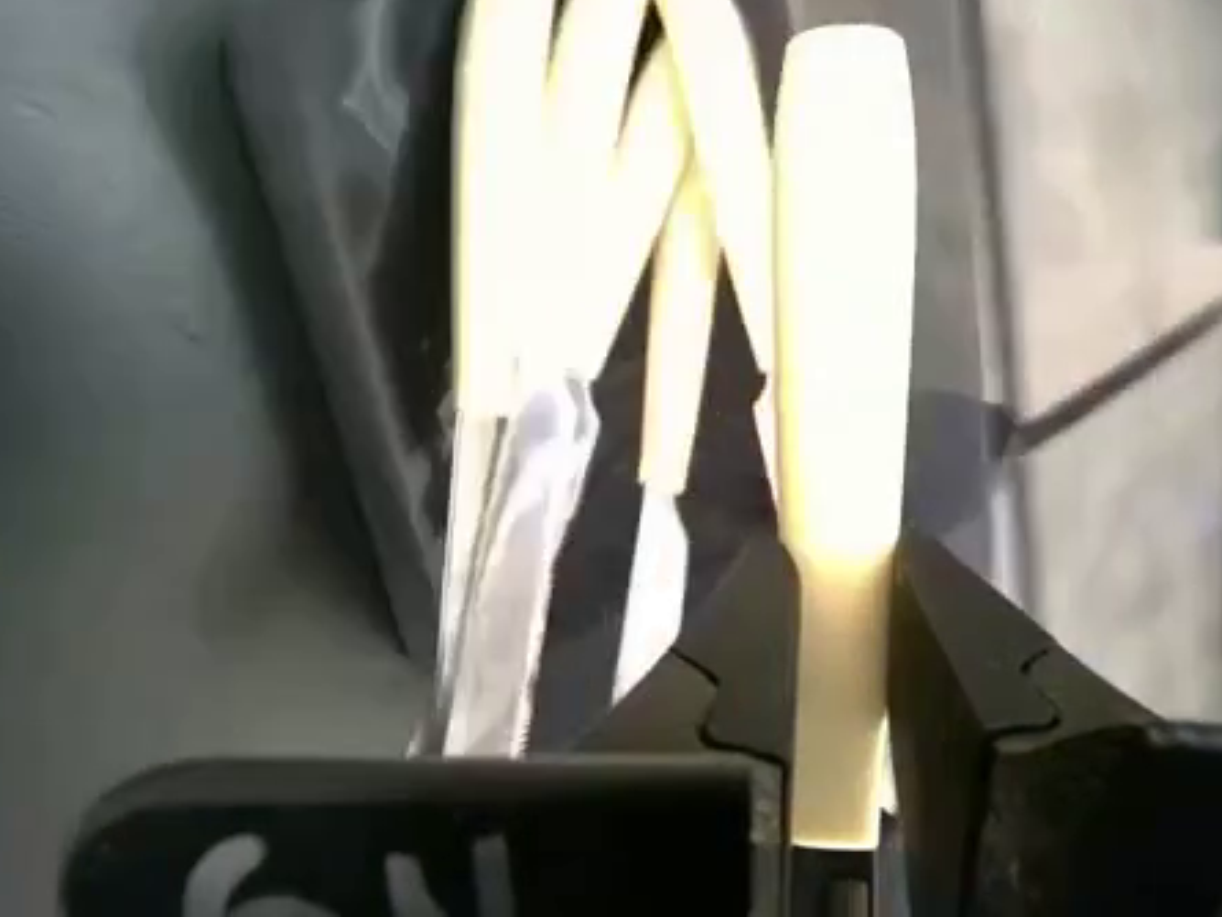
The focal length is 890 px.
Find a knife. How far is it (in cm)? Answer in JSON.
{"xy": [847, 160], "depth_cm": 9.2}
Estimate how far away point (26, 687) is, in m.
0.172
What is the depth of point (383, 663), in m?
0.218
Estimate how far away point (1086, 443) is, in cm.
205.5
